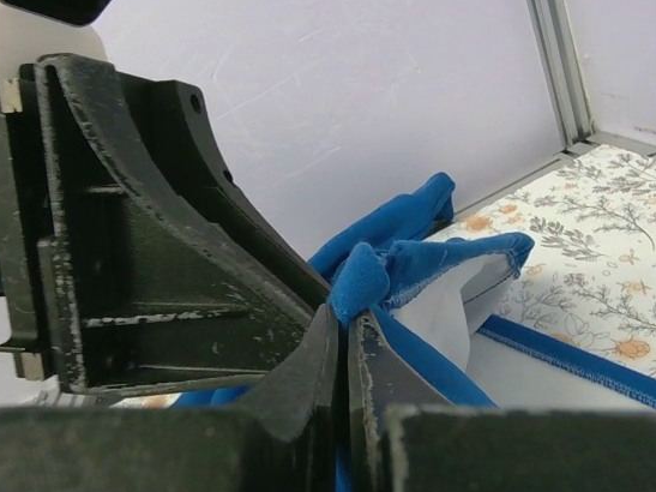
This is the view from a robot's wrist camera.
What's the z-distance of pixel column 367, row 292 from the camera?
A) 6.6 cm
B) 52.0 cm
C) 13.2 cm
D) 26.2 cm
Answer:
C) 13.2 cm
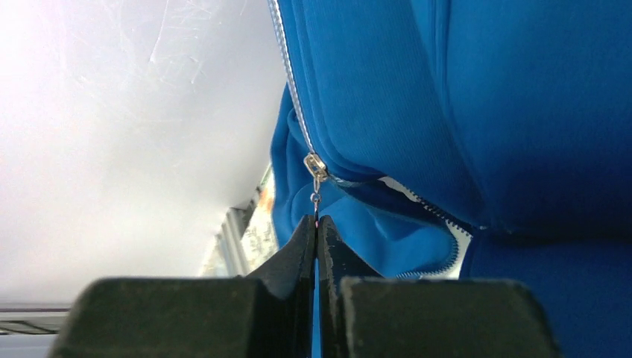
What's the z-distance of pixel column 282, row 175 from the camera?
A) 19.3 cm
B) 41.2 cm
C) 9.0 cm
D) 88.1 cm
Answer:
B) 41.2 cm
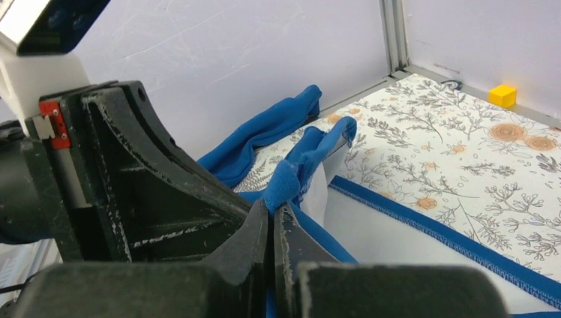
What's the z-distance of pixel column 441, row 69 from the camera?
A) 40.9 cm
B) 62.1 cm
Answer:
B) 62.1 cm
